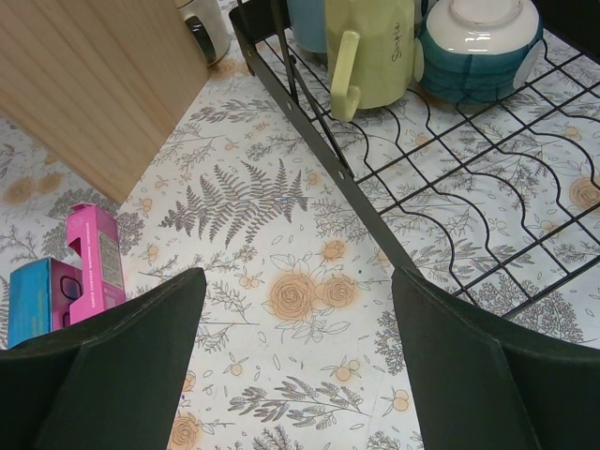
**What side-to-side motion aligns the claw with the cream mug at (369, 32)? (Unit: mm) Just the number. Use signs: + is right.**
57

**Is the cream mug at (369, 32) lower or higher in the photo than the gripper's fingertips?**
higher

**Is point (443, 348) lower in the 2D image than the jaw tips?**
yes

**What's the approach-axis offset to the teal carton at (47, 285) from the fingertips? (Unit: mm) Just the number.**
85

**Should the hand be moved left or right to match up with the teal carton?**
left

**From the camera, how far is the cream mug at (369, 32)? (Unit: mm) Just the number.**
297

